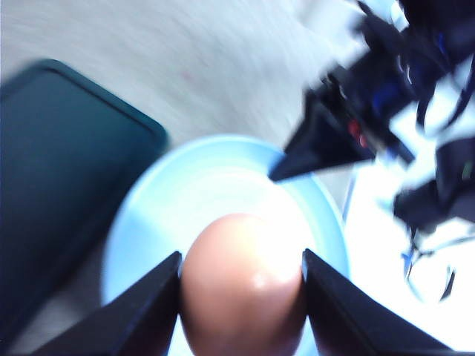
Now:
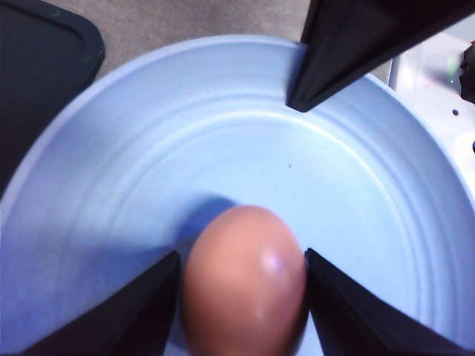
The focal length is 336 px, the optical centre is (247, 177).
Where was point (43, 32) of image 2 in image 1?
[128, 124]
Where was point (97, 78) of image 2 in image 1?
[158, 161]
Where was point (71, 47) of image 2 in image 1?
[145, 138]
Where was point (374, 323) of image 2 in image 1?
on the gripper
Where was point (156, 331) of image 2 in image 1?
on the gripper
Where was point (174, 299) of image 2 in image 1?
on the gripper
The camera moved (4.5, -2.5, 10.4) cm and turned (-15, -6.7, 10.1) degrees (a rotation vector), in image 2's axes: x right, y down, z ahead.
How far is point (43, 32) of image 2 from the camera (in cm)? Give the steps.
Same point in image 1: (128, 124)
Lens distortion: small
Without the rotation = (128, 124) rotated by (15, 6.7, -10.1) degrees = (148, 52)
Shift in x = 148 - 43 = 105 px
Pixels from centre = 148 - 247 = -99 px
Depth = (focal length * move right - pixels from centre * move ahead) / shift = (336 * 4.5 - (-99) * 10.4) / 105 = (1512 - (-1029.6)) / 105 = 2541.6 / 105 = 24.2 cm
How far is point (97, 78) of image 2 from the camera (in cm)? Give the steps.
Same point in image 1: (158, 161)
Lens distortion: small
Without the rotation = (158, 161) rotated by (15, 6.7, -10.1) degrees = (187, 85)
Shift in x = 187 - 97 = 90 px
Pixels from centre = 187 - 247 = -60 px
Depth = (focal length * move right - pixels from centre * move ahead) / shift = (336 * 4.5 - (-60) * 10.4) / 90 = (1512 - (-624)) / 90 = 2136 / 90 = 23.7 cm
